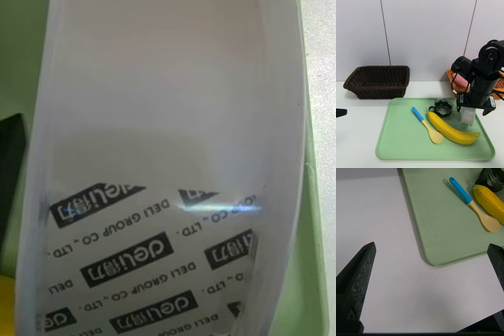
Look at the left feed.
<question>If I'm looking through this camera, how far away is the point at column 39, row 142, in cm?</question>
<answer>6.9 centimetres.</answer>
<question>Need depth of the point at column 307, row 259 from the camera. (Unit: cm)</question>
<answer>20.0 centimetres.</answer>
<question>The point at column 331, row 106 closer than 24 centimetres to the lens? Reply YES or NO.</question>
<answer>YES.</answer>
